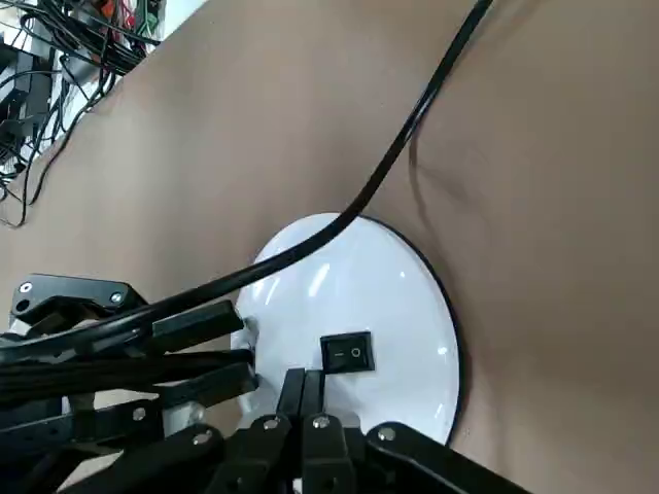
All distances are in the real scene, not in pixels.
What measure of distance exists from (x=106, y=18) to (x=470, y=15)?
0.465m

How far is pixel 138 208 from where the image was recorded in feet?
1.225

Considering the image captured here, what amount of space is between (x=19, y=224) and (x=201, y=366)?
0.722 meters

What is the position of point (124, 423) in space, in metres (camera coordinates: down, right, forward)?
(0.072, -0.085, 0.162)

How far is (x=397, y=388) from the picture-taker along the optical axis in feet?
0.534

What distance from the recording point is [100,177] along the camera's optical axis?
0.455 meters

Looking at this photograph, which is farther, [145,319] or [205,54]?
[205,54]

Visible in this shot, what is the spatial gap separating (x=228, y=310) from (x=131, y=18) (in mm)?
405

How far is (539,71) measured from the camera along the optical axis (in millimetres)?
146

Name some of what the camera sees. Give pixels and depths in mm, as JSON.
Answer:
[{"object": "switch", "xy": [348, 353], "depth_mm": 176}]

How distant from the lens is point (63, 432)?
0.499 feet

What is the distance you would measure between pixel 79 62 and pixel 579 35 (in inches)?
21.49

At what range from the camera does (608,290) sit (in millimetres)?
126

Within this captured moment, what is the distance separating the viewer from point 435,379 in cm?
15.4

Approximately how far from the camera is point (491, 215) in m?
0.153

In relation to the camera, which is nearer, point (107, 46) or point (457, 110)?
point (457, 110)

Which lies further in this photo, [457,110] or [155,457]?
[457,110]

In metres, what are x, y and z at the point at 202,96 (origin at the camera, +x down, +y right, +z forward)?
(-0.121, -0.101, 0.313)
